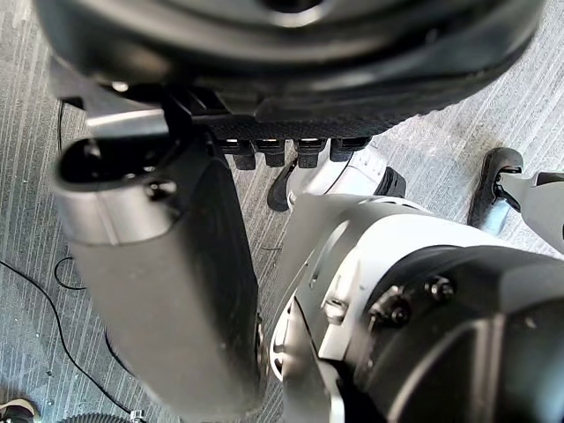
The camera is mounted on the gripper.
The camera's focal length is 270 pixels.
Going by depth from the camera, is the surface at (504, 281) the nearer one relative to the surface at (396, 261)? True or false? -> true
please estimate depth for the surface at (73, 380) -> From where the picture was taken, the surface at (73, 380) is about 33.9 inches away.
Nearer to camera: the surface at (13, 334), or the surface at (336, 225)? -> In the comparison between the surface at (13, 334) and the surface at (336, 225), the closer to the camera is the surface at (336, 225).
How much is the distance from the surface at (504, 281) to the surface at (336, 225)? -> The Euclidean distance from the surface at (504, 281) to the surface at (336, 225) measures 3.9 inches.
